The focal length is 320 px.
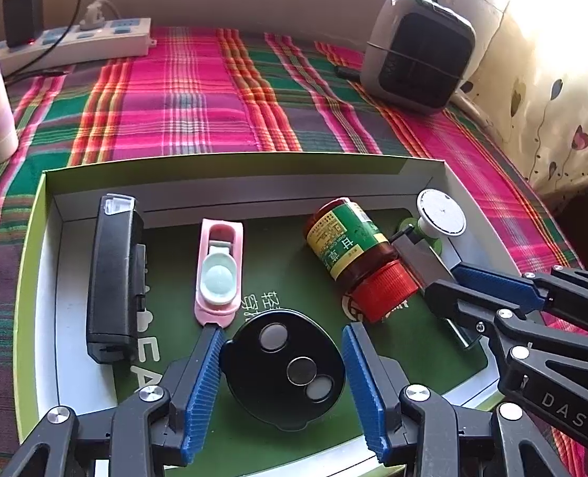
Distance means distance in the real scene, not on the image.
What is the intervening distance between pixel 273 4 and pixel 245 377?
487 millimetres

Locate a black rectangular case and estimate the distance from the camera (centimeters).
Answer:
(112, 269), 10.4 centimeters

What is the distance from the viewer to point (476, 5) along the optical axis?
0.404 metres

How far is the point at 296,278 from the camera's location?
156 mm

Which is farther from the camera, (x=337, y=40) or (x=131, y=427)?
(x=337, y=40)

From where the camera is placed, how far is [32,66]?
215 mm

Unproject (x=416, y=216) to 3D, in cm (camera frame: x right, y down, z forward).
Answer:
(8.5, -1.5, 21.2)

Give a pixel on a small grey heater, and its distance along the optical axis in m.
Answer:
(419, 53), 0.285 m

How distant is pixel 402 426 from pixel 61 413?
0.289 feet

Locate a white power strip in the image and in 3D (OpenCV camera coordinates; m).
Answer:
(88, 40), at (-0.202, -0.201, 0.230)

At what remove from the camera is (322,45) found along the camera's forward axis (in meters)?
0.418

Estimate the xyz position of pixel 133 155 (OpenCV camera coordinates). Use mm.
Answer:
(-98, -52, 179)

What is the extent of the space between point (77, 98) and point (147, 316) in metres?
0.201

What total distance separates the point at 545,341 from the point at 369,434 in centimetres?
8.2

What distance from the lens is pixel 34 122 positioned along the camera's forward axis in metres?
0.174

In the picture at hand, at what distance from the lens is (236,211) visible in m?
0.168

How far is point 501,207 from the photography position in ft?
0.902

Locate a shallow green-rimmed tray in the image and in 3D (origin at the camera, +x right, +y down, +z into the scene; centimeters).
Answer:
(36,284), at (-9.8, 1.7, 9.3)

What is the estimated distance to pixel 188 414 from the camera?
0.069 metres

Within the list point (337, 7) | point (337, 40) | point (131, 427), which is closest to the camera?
point (131, 427)

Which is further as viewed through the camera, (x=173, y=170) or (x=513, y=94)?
(x=513, y=94)

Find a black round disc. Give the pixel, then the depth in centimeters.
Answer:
(283, 379), 10.6 centimeters

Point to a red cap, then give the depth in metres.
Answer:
[385, 291], 0.134 metres
